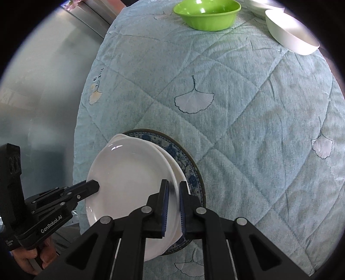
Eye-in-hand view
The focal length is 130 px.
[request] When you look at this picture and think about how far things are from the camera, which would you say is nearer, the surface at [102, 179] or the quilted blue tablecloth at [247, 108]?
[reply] The quilted blue tablecloth at [247, 108]
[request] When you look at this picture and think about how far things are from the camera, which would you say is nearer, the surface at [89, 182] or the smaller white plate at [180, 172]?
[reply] The smaller white plate at [180, 172]
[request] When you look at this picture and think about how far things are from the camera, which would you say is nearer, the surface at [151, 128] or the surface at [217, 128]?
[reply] The surface at [217, 128]
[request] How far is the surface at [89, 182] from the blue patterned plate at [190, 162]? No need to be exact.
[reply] 0.14 m
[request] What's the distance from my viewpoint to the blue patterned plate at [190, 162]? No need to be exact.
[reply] 0.14 m
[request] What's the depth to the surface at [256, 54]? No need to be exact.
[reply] 0.13 m
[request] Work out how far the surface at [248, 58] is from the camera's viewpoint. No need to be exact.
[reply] 0.14 m
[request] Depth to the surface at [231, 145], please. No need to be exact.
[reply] 0.14 m
